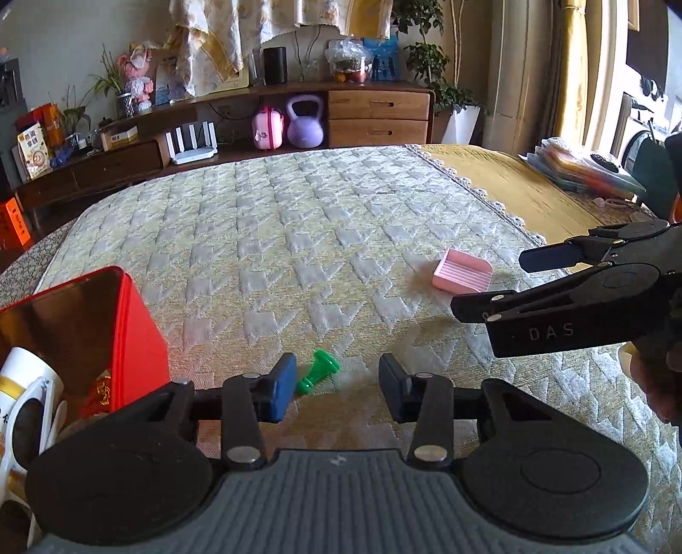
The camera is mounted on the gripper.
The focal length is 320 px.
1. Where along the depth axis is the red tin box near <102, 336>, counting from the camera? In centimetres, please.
16.8
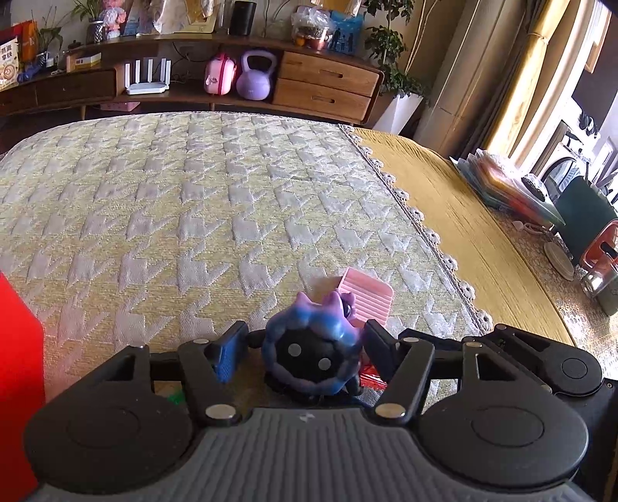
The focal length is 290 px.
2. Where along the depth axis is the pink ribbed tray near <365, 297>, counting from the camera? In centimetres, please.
20.2
